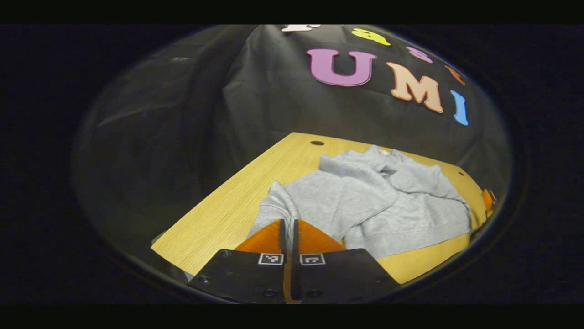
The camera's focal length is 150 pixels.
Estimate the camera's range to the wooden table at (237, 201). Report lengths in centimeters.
25 centimeters
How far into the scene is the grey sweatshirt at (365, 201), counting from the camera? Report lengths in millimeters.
252 millimeters
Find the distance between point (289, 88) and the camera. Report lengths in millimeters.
637 millimeters
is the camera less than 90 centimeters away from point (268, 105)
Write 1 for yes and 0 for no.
1
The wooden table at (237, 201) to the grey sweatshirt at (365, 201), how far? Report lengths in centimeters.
24 centimeters
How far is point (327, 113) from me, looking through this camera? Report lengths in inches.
27 inches
